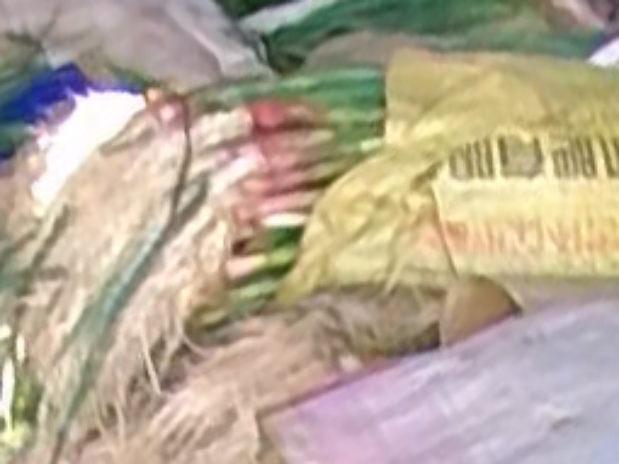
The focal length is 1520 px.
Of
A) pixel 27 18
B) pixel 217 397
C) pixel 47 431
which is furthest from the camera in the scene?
pixel 27 18

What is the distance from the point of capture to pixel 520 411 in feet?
2.04

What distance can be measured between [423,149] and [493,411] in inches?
11.06

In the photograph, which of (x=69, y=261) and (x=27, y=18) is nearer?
(x=69, y=261)

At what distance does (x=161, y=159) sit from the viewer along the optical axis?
0.89 metres

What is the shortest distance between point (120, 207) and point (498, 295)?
0.856 ft

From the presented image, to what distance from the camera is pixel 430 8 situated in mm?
2182

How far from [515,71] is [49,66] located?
1.01 m

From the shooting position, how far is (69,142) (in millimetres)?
1326

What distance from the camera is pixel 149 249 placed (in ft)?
2.90

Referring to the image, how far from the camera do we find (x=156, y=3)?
1986mm

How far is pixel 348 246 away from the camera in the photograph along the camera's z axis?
885 mm

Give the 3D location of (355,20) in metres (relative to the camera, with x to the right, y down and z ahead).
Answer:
(0.063, -0.287, 2.080)

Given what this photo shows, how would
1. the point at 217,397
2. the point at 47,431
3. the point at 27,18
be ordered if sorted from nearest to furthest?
1. the point at 217,397
2. the point at 47,431
3. the point at 27,18

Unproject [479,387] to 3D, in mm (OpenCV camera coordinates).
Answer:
(72, 66, 642)

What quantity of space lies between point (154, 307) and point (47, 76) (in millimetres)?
983

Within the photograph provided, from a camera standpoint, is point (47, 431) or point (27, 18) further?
point (27, 18)

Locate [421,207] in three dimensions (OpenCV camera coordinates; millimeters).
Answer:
(65, -14, 890)

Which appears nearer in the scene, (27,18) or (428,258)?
(428,258)

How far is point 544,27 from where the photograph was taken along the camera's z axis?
7.313 feet

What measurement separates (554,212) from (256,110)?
0.19 meters

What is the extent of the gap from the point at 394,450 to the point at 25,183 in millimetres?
852

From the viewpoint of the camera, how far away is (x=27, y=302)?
37.86 inches
